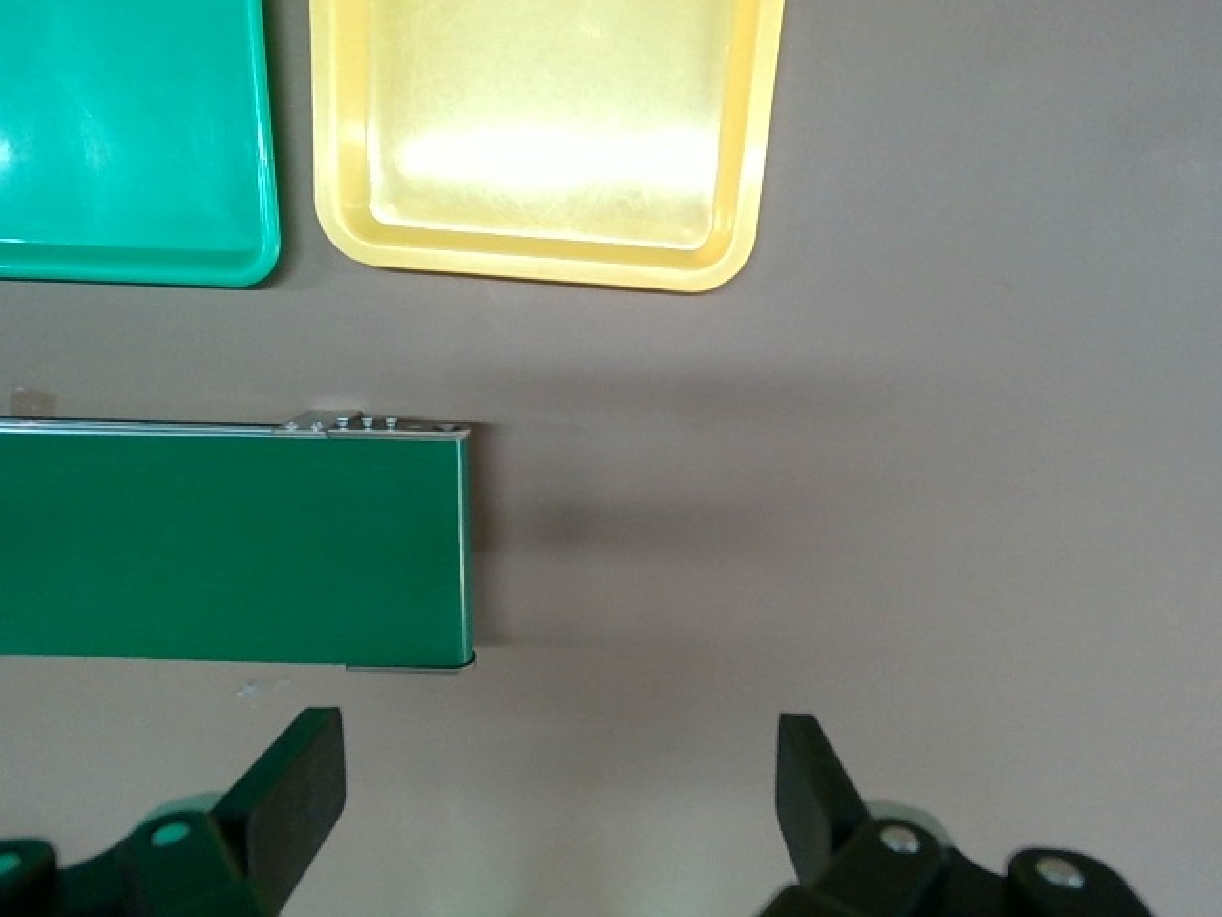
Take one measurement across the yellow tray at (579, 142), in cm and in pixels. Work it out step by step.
True span ≈ 26.3 cm
Opposite edges: (316, 146), (764, 146)
Apparent span = 764 - 316 = 448 px
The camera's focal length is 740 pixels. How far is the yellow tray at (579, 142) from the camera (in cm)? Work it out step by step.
Distance from the camera = focal length · true span / apparent span = 740 · 26.3 / 448 = 43.4 cm
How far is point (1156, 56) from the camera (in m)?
0.439
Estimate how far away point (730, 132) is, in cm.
44.5
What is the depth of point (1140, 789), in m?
0.581
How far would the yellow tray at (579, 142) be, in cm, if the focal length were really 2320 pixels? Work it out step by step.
Distance from the camera = focal length · true span / apparent span = 2320 · 26.3 / 448 = 136.2 cm
